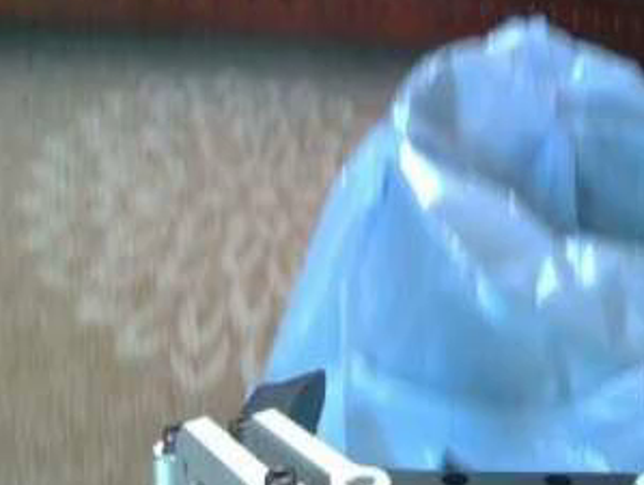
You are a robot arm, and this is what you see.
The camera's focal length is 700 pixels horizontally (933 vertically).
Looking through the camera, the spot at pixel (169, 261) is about 67 centimetres away.
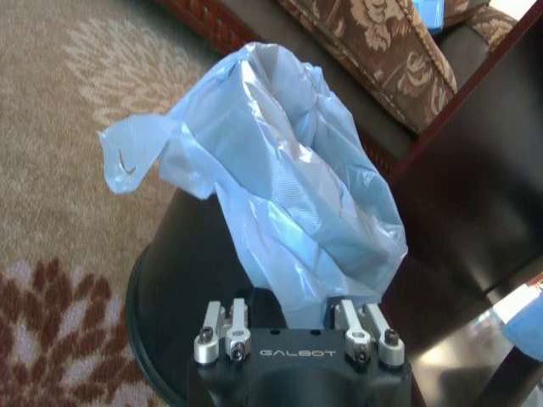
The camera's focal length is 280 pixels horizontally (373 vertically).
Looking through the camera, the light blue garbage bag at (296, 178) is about 20 centimetres away.
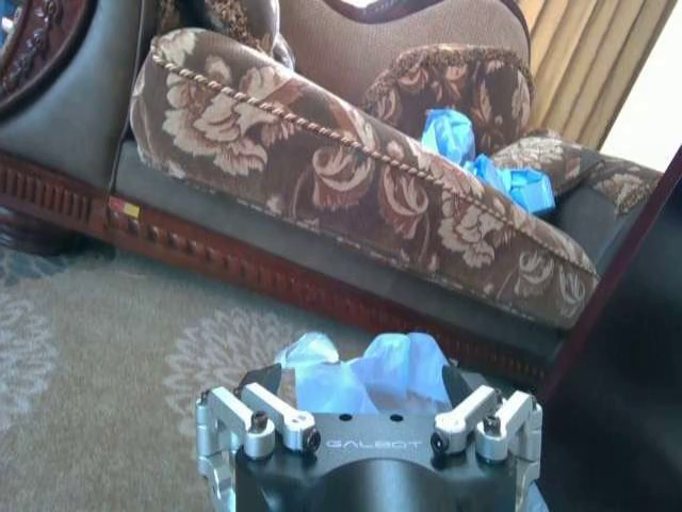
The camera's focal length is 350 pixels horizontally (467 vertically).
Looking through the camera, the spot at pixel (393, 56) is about 157 centimetres away.
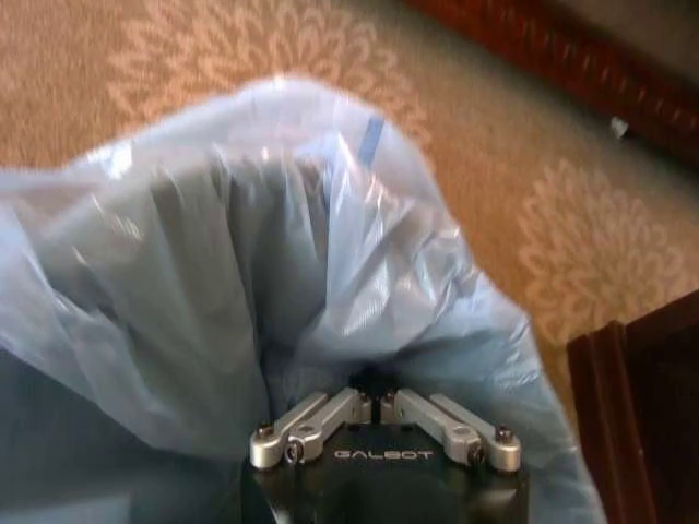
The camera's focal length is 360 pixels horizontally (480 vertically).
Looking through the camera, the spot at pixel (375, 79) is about 58 centimetres away.
